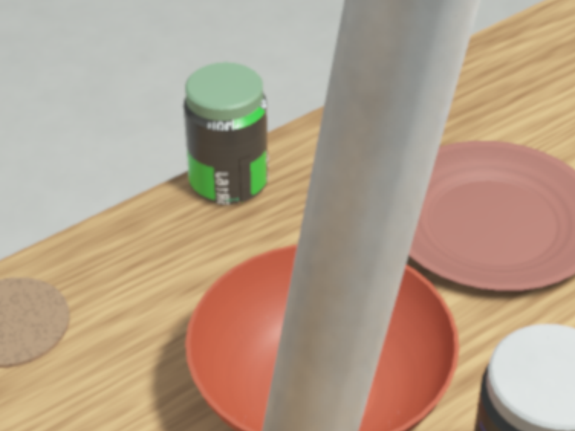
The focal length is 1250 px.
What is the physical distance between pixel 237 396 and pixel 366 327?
1.233 ft

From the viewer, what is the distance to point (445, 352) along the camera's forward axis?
877 mm

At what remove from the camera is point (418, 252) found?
0.991m

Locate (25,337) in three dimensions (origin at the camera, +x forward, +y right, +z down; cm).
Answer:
(94.5, -19.6, 9.1)

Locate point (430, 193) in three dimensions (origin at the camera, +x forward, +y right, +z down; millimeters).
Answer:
(1054, 121, -19)

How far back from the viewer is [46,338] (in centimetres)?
94.4

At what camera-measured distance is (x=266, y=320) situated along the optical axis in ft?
3.071

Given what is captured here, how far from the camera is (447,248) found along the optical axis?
3.313ft

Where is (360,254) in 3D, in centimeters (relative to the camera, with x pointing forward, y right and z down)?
(49.4, 2.9, 1.5)

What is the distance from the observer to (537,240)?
1.016 meters

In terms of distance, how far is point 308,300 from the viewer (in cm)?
52.5

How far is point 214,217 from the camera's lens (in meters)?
1.045

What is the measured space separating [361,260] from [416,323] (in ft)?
1.402

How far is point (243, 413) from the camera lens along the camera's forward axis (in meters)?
0.878
